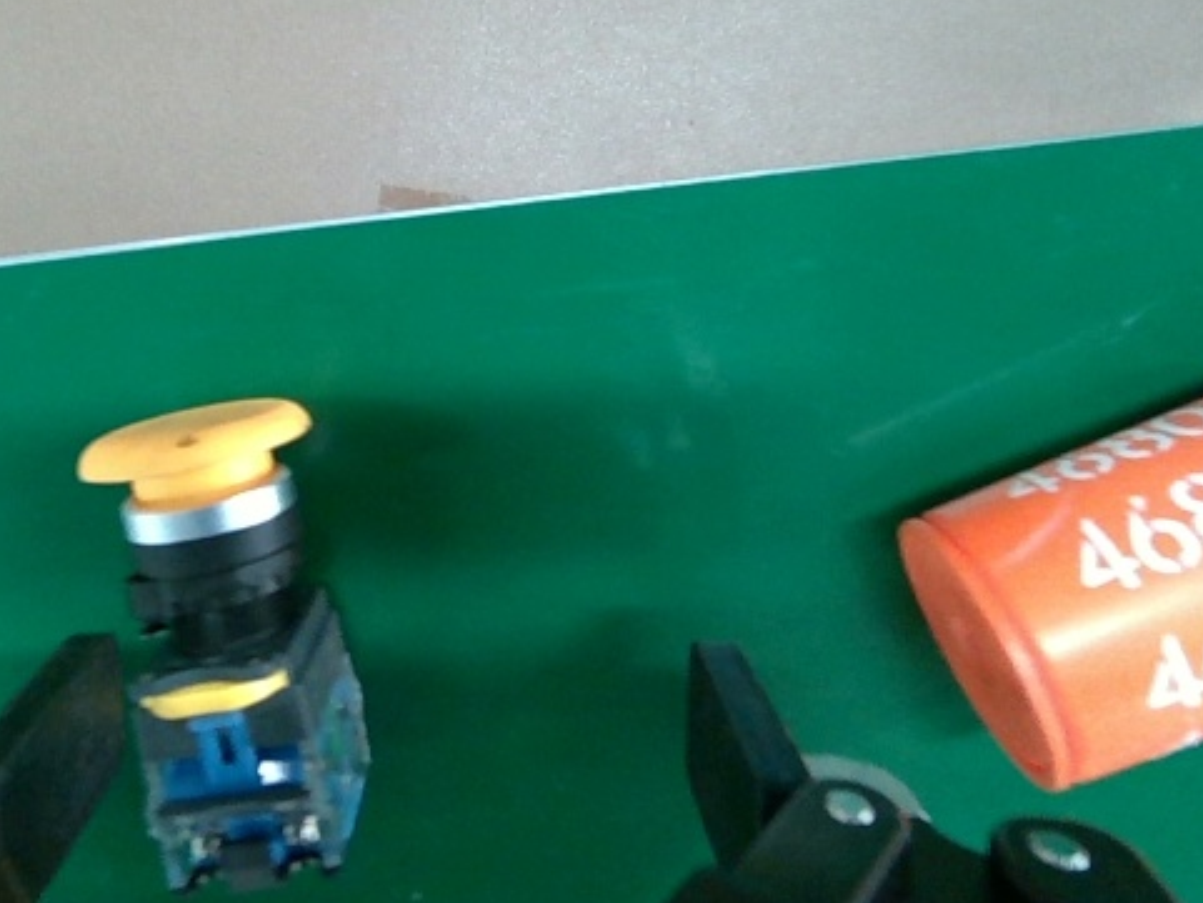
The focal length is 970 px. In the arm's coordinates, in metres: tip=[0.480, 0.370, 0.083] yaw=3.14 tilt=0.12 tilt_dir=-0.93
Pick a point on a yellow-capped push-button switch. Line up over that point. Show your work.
Yellow-capped push-button switch: at (206, 454)
Where the gripper would land: (426, 625)
Gap right in the image ≈ -0.033 m
Gap up in the image ≈ 0.037 m
Image right, in the arm's axes = (cos(yaw), sin(yaw)) = (cos(3.14), sin(3.14)) = (-1.000, 0.002)
Image up, in the arm's axes = (-sin(yaw), cos(yaw)) = (-0.002, -1.000)
Move = gap right · image right + gap up · image up = -0.033 · (-1.000, 0.002) + 0.037 · (-0.002, -1.000) = (0.033, -0.037) m
Target = tip + move = (0.480, 0.370) + (0.033, -0.037) = (0.513, 0.333) m
Distance to move = √(0.033² + (-0.037)²) = 0.050 m
Lined up before the move (within 0.02 m)? 0.050 ≥ 0.02, so no
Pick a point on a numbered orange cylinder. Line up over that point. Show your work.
Numbered orange cylinder: at (1096, 586)
Where the gripper would land: (426, 625)
Gap right in the image ≈ 0.109 m
Gap up in the image ≈ 0.016 m
Image right, in the arm's axes = (cos(yaw), sin(yaw)) = (cos(3.14), sin(3.14)) = (-1.000, 0.002)
Image up, in the arm's axes = (-sin(yaw), cos(yaw)) = (-0.002, -1.000)
Move = gap right · image right + gap up · image up = 0.109 · (-1.000, 0.002) + 0.016 · (-0.002, -1.000) = (-0.109, -0.016) m
Target = tip + move = (0.480, 0.370) + (-0.109, -0.016) = (0.371, 0.354) m
Distance to move = √((-0.109)² + (-0.016)²) = 0.110 m
Lined up before the move (within 0.02 m)? 0.110 ≥ 0.02, so no
